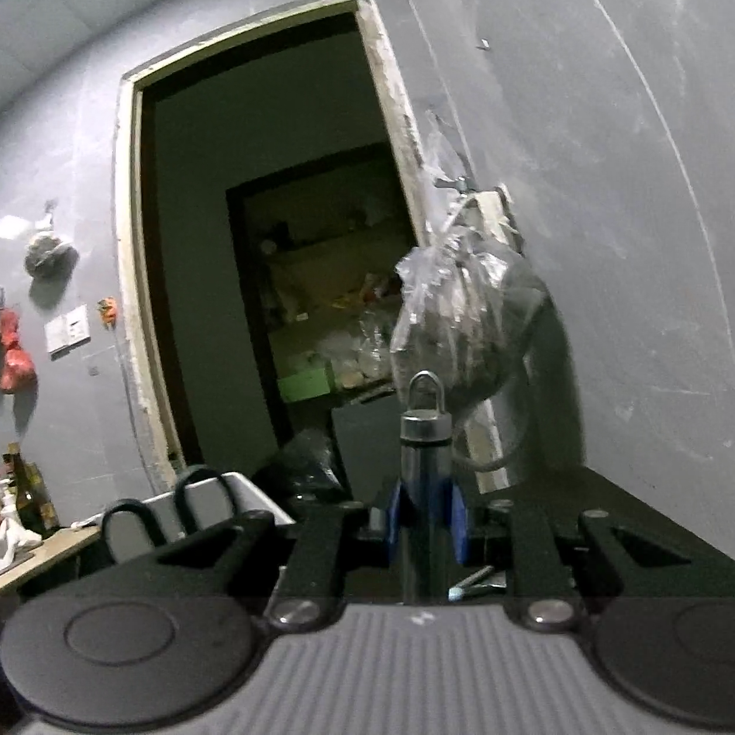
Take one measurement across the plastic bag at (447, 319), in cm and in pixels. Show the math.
Physical size ~ 18.8 cm
Endpoints: (403, 299), (524, 354)
Size in the image = sqrt((524 - 403)**2 + (354 - 299)**2) = 133 px
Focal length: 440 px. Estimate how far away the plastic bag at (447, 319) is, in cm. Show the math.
Distance = focal length * physical size / size in the image = 440 * 18.8 / 133 = 62.2 cm
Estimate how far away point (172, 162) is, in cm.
190.8
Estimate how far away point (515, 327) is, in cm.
58.0
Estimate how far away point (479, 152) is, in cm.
76.2
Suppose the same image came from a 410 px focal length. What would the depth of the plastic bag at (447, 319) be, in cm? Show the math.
Distance = focal length * physical size / size in the image = 410 * 18.8 / 133 = 58.0 cm
